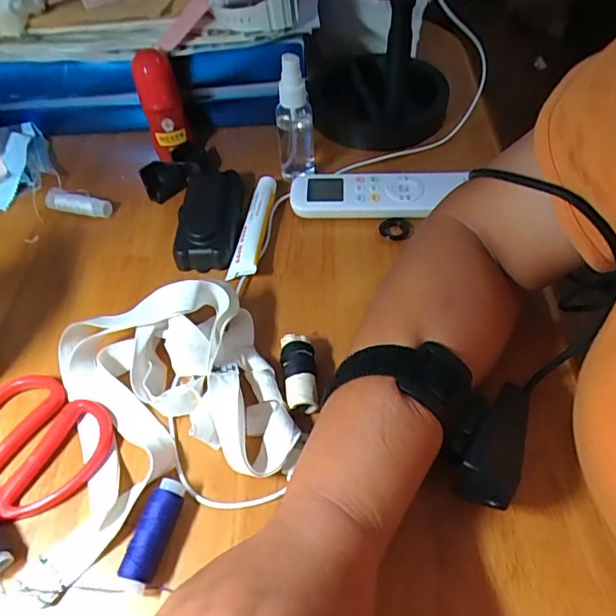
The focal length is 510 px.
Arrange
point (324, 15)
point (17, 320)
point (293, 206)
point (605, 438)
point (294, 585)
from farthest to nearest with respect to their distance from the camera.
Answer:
point (324, 15), point (293, 206), point (17, 320), point (605, 438), point (294, 585)

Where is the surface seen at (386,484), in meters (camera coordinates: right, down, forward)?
(0.039, 0.087, 0.250)

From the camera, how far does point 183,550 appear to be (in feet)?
0.96

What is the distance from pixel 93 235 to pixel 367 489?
334mm

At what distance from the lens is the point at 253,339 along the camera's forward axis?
365 mm

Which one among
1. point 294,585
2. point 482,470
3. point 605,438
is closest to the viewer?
point 294,585

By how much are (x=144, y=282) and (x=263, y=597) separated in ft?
0.90

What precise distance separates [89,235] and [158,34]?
0.627ft

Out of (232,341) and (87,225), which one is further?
(87,225)

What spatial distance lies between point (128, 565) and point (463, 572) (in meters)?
0.18

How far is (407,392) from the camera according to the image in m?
0.28

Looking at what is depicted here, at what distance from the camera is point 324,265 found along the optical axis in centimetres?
41.9

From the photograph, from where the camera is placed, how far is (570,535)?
0.29 metres

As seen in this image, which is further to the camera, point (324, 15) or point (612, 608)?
point (324, 15)

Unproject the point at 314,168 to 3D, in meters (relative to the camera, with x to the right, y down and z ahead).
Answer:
(0.006, -0.131, 0.478)

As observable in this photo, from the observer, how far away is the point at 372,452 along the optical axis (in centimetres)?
25.5

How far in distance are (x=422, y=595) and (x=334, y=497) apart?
0.273ft

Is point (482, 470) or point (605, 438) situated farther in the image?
point (482, 470)

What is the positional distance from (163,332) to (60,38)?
0.30 meters

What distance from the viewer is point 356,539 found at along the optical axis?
0.768 ft

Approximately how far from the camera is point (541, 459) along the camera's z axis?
1.023ft

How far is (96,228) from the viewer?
45.4cm

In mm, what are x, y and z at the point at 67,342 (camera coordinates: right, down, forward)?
(-169, 25, 357)
